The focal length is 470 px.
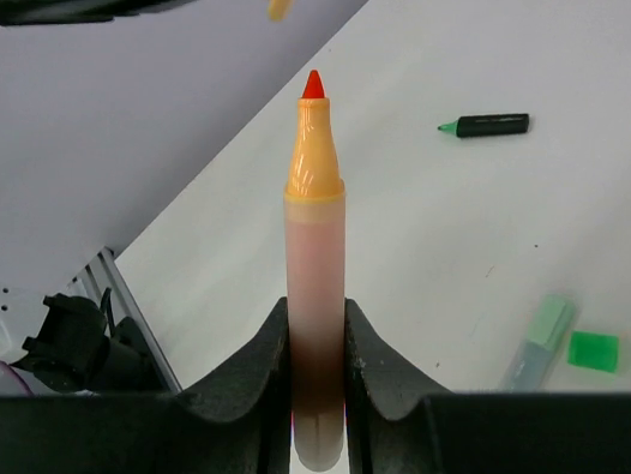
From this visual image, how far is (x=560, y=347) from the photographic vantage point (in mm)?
352

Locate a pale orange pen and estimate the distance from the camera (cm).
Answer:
(313, 197), 10.1 cm

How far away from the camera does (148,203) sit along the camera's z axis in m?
0.83

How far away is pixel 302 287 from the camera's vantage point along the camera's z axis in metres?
0.11

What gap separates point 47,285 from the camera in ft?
2.59

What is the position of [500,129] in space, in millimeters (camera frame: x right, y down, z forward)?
(197, -115, 495)

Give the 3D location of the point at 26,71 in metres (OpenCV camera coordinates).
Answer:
(-0.399, -0.229, 0.654)

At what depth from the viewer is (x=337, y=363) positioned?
0.12 m

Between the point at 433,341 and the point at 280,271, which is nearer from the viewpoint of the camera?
the point at 433,341

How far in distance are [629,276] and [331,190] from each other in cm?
35.2

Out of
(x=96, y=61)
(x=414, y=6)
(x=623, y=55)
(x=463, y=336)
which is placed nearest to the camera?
(x=463, y=336)

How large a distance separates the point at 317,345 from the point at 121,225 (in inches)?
30.83

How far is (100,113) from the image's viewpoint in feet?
2.38

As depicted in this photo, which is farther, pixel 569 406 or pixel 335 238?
pixel 335 238

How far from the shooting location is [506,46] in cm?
57.9

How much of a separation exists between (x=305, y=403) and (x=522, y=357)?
0.30m

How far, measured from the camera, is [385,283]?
1.542 feet

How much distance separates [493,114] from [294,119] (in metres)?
0.32
